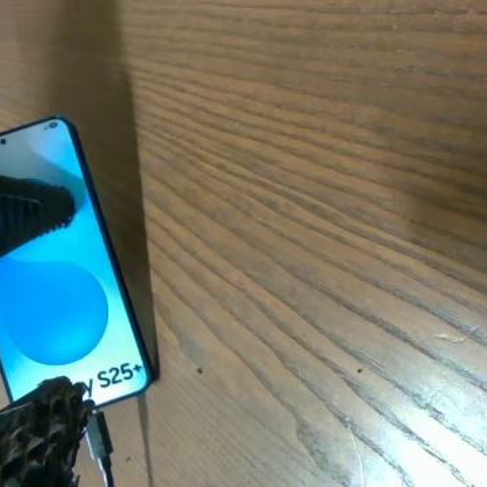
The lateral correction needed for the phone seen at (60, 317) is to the left.
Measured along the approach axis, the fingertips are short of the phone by 12.2 centimeters.
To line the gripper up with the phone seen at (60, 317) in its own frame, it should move 11.9 centimeters left and 6.2 centimeters down.
